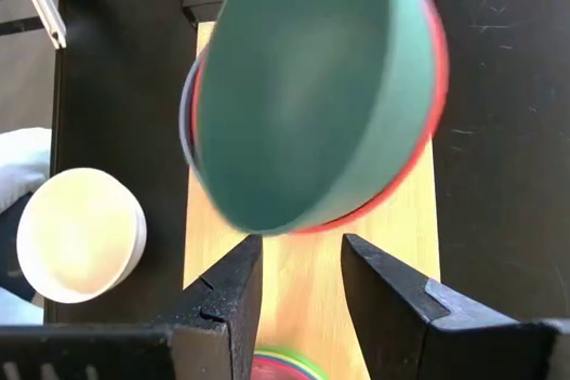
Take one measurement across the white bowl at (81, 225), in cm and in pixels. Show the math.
Real size ≈ 15.0 cm
Edge pixels: (31, 284), (126, 188)
Size in pixels = sqrt((126 - 31)^2 + (284 - 188)^2) = 135 px
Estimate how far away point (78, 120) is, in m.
0.502
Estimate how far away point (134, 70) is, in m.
0.503
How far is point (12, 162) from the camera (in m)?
0.768
